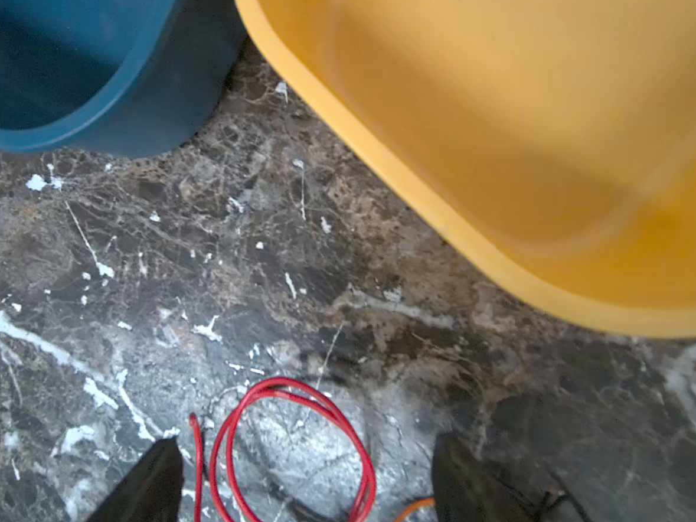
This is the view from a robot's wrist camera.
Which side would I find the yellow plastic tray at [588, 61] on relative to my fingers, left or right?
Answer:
Right.
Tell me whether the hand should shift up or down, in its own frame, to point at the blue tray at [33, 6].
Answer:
Up.
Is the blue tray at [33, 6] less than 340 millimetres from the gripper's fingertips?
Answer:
Yep.
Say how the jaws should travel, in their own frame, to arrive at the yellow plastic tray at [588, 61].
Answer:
102 millimetres to the right / 75 millimetres up / 89 millimetres forward.
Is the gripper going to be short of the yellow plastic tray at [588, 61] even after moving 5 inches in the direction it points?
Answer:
Nope.
